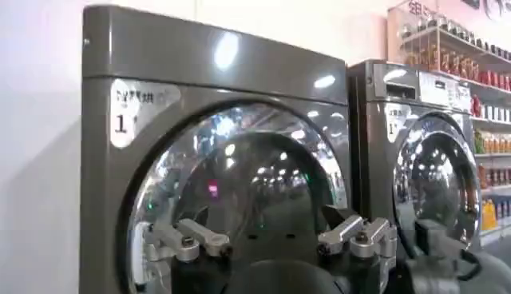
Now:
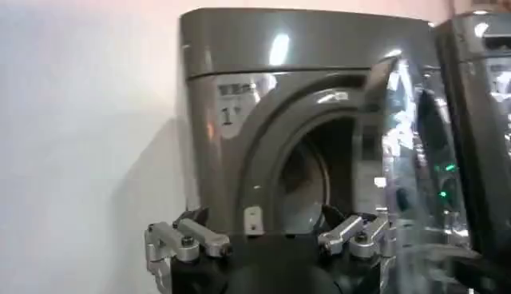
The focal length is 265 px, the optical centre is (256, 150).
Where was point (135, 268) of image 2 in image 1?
[21, 270]
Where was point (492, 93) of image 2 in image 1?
[387, 134]
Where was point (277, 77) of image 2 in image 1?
[183, 90]
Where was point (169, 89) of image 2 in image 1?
hidden
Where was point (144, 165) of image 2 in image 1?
[53, 155]
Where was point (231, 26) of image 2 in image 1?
[142, 31]
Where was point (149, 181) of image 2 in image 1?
[57, 174]
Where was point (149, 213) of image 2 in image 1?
[51, 209]
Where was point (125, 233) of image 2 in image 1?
[15, 230]
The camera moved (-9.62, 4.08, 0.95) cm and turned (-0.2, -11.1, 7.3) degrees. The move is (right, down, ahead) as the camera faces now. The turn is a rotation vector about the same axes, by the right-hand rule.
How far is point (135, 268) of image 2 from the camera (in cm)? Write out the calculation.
Same point in image 1: (21, 270)
Lens distortion: small
Corrected for the turn = (21, 270) rotated by (0.2, 11.1, -7.3) degrees = (114, 276)
Disparity in x = 114 - 135 = -21 px
Pixels from centre = 114 - 256 = -142 px
Depth = (focal length * move right - pixels from centre * move ahead) / disparity = (265 * (-9.62) - (-142) * 0.95) / (-21) = (-2549.3 - (-134.9)) / (-21) = -2414.4 / (-21) = 115.0 cm
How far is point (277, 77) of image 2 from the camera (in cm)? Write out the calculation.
Same point in image 1: (183, 90)
Lens distortion: small
Corrected for the turn = (183, 90) rotated by (0.2, 11.1, -7.3) degrees = (229, 97)
Disparity in x = 229 - 277 = -48 px
Pixels from centre = 229 - 256 = -27 px
Depth = (focal length * move right - pixels from centre * move ahead) / disparity = (265 * (-9.62) - (-27) * 0.95) / (-48) = (-2549.3 - (-25.65)) / (-48) = -2523.65 / (-48) = 52.6 cm
